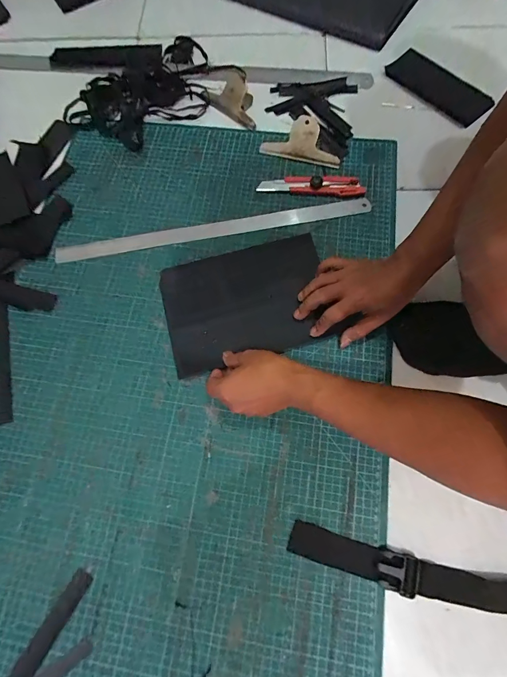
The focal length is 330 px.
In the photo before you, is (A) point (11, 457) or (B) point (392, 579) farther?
(A) point (11, 457)

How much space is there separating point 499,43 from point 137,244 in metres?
0.84

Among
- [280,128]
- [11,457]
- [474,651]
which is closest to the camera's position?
[474,651]

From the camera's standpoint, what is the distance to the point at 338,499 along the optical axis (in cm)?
42.0

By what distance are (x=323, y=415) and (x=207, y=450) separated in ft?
0.60

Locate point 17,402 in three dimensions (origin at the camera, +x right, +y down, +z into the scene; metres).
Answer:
(-0.339, 0.092, 0.477)

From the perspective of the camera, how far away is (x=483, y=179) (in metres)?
0.16

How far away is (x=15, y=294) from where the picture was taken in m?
0.53

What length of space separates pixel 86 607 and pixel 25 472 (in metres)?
0.18

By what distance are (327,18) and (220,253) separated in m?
0.62

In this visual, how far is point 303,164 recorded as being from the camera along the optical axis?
0.58 metres

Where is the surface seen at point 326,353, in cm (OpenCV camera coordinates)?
(10.5, 2.2, 47.9)

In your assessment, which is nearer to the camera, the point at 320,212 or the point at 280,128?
the point at 320,212

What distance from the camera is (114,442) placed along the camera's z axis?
45.3 centimetres

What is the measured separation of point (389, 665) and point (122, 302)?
56.9 centimetres

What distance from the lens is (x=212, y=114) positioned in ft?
2.06

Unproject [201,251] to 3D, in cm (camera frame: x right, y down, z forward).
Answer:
(-8.4, -14.1, 53.8)

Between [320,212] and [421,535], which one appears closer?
[421,535]

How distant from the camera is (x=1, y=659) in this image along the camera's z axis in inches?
15.08

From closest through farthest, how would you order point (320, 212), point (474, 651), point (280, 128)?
1. point (474, 651)
2. point (320, 212)
3. point (280, 128)

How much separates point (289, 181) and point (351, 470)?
46.2 cm

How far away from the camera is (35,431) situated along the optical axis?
1.522 ft

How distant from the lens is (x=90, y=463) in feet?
1.46
